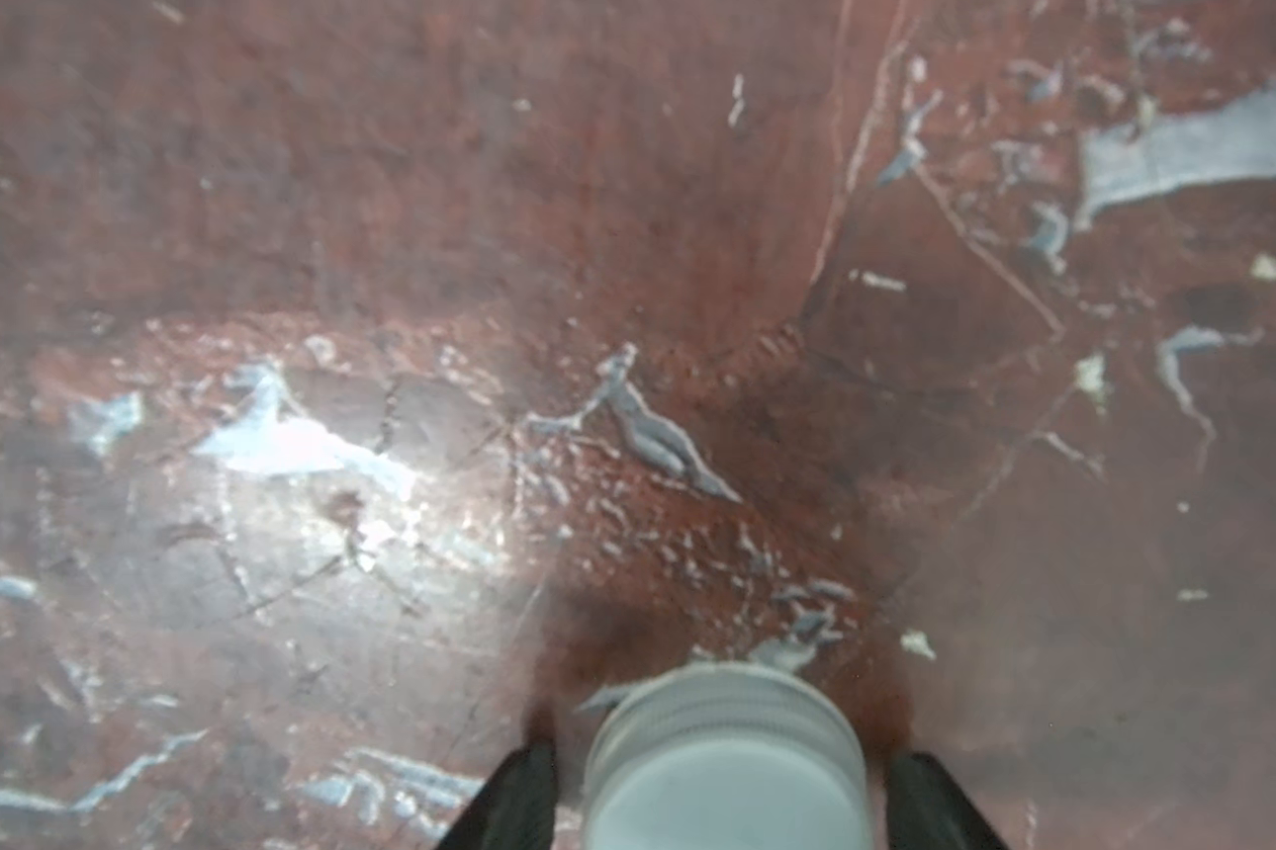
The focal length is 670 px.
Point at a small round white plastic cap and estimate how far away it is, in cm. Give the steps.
Pixel: (728, 807)
Edge pixels: (586, 820), (869, 820)
Size in pixels = 869 − 586 = 283 px
True size ≈ 3.7 cm
Depth = focal length × true size ÷ size in pixels = 670 × 3.7 ÷ 283 = 8.8 cm
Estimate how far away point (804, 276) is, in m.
0.078
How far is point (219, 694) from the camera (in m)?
0.093
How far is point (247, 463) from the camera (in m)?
0.083
